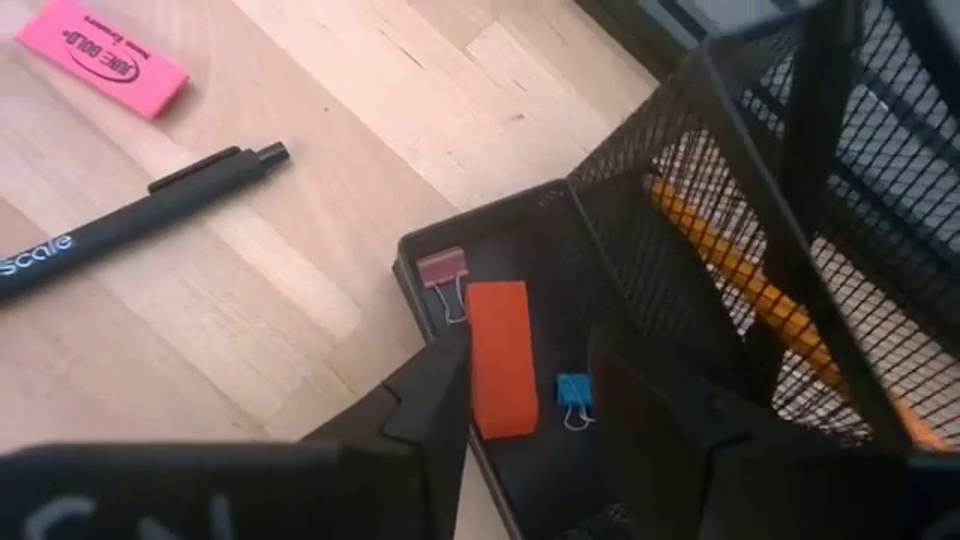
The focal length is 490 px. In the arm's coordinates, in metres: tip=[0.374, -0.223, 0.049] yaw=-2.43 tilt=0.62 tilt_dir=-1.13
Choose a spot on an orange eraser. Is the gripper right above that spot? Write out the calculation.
Orange eraser: at (503, 357)
Spot straight below the gripper: (486, 359)
Gap right in the picture ≈ 0.006 m
Gap up in the picture ≈ 0.000 m
Picture right, in the arm's axes = (cos(yaw), sin(yaw)) = (cos(-2.43), sin(-2.43)) = (-0.757, -0.653)
Picture up, in the arm's axes = (-sin(yaw), cos(yaw)) = (0.653, -0.757)
Move = gap right × picture right + gap up × picture up = 0.006 × (-0.757, -0.653) + 0.000 × (0.653, -0.757) = (-0.005, -0.004) m
Goal = tip + move = (0.374, -0.223) + (-0.005, -0.004) = (0.369, -0.227) m
Length of the move = √((-0.005)² + (-0.004)²) = 0.006 m
Lined up (within 0.02 m)? 0.006 < 0.02, so yes
